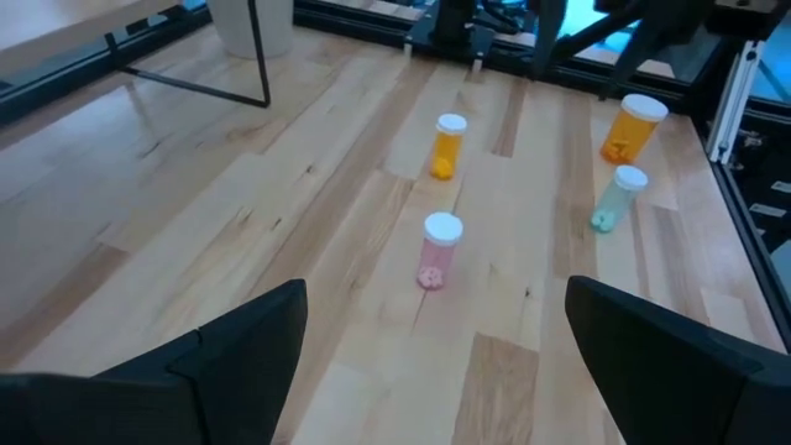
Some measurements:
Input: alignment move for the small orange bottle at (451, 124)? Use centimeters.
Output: right 3.7 cm; up 1.8 cm
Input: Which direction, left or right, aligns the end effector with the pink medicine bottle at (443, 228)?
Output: right
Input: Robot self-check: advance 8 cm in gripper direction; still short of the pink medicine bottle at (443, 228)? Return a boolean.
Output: true
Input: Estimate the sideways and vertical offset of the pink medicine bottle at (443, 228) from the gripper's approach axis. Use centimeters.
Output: right 1.9 cm; down 3.9 cm
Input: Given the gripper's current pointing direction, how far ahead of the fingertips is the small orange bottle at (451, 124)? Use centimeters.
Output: 28.1 cm
